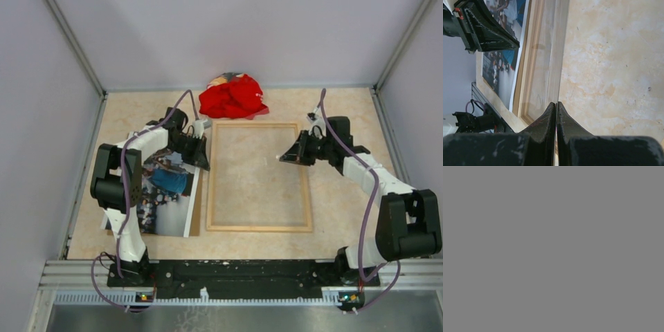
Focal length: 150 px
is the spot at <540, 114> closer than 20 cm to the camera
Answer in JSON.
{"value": false}
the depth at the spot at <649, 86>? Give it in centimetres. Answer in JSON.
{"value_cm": 19.5}
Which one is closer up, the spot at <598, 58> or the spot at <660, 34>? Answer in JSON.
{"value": "spot at <660, 34>"}
